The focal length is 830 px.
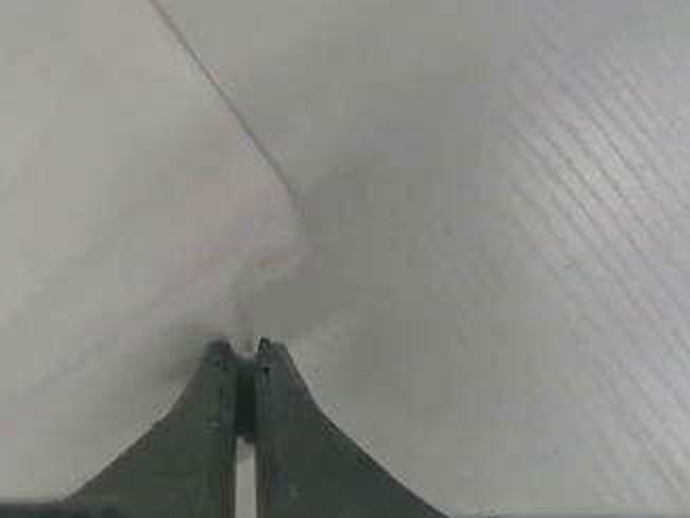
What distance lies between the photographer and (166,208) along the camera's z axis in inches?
9.38

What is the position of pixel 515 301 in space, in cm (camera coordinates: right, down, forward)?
(4.5, 1.1, 22.8)

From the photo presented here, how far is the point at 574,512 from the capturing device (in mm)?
233

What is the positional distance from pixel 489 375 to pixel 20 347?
143mm

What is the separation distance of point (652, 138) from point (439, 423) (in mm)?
94

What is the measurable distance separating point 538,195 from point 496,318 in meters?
0.035

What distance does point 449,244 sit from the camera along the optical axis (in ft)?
0.751

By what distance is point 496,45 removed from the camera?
221 millimetres

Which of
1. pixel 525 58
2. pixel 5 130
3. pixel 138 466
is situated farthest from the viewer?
pixel 5 130

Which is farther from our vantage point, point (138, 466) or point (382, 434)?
point (382, 434)

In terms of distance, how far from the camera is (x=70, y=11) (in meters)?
0.235

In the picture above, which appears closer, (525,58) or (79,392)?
(525,58)

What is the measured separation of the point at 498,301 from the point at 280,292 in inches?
2.37

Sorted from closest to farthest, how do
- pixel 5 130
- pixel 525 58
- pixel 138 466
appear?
pixel 138 466 → pixel 525 58 → pixel 5 130

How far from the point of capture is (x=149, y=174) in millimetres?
238

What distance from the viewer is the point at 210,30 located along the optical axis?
0.756 feet

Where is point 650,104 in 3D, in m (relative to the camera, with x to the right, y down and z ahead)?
(0.077, -0.039, 0.218)

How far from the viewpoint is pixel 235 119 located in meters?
0.233

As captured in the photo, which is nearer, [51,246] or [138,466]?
[138,466]

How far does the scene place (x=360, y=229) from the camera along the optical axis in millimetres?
232

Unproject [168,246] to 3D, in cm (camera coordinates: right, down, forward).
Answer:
(-5.2, -0.4, 24.0)

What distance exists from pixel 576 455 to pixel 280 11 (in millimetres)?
146

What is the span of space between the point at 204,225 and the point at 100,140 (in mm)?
40
